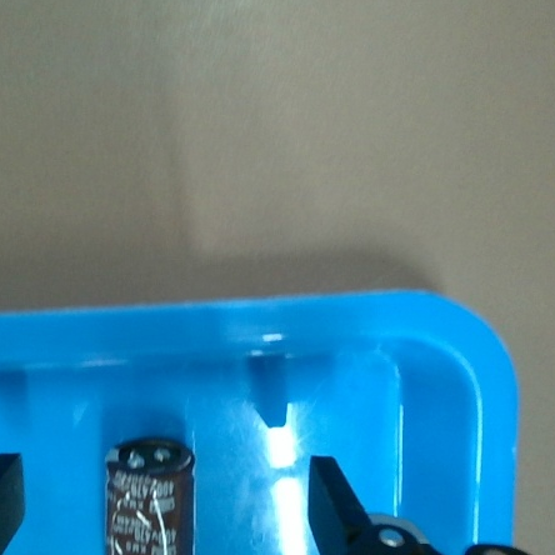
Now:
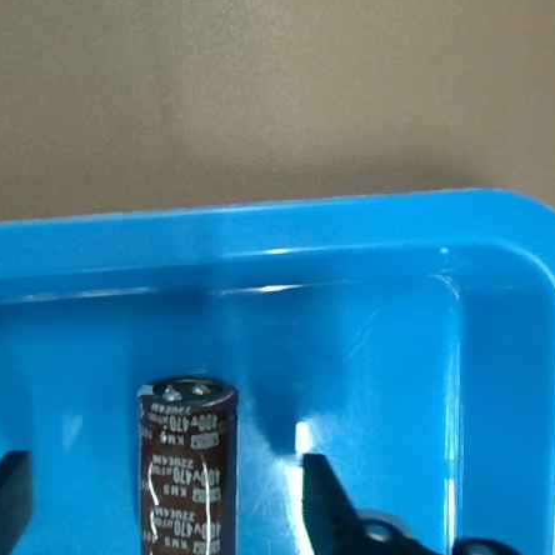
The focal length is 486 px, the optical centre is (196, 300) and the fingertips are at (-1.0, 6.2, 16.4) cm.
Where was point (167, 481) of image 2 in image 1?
[129, 539]
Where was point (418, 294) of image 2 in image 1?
[360, 370]
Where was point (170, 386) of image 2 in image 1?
[135, 451]
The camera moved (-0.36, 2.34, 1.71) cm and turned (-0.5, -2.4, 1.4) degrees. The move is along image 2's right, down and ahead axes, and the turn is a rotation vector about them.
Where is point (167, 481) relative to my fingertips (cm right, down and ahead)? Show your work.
Same point in image 1: (129, 539)
Lens distortion: small
With the camera's turn undone = (129, 539) rotated by (0.5, 2.4, -1.4) degrees = (156, 534)
Parallax in y = 534 − 481 = 53 px
Pixels from centre = 534 − 300 = 234 px
Depth = (focal length × move down − pixels from centre × move ahead) ÷ parallax = (486 × 2.34 − 234 × 1.71) ÷ 53 = (1137.24 − 400.14) ÷ 53 = 737.1 ÷ 53 = 13.9 cm
Right of the camera = (x − centre x) × depth ÷ focal length = (167 − 196) × 13.9 ÷ 486 = -0.8 cm
Down from the camera = (y − centre y) × depth ÷ focal length = (481 − 300) × 13.9 ÷ 486 = 5.2 cm
From the fingertips = (right, down, depth) − fingertips = (-0.8, 5.2, 13.9) − (-1.0, 6.2, 16.4) = (0.2, -1.0, -2.5) cm
Is that point where the fingertips would close? maybe
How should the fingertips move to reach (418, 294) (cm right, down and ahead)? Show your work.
Same point in image 1: (360, 370)
Lens distortion: small
With the camera's turn undone = (360, 370) rotated by (0.5, 2.4, -1.4) degrees = (384, 362)
Parallax in y = 362 − 294 = 68 px
Pixels from centre = 362 − 300 = 62 px
Depth = (focal length × move down − pixels from centre × move ahead) ÷ parallax = (486 × 2.34 − 62 × 1.71) ÷ 68 = (1137.24 − 106.02) ÷ 68 = 1031.22 ÷ 68 = 15.2 cm
Right of the camera = (x − centre x) × depth ÷ focal length = (418 − 196) × 15.2 ÷ 486 = 6.9 cm
Down from the camera = (y − centre y) × depth ÷ focal length = (294 − 300) × 15.2 ÷ 486 = -0.2 cm
From the fingertips = (right, down, depth) − fingertips = (6.9, -0.2, 15.2) − (-1.0, 6.2, 16.4) = (7.9, -6.4, -1.2) cm
Is that point where the fingertips would close? no
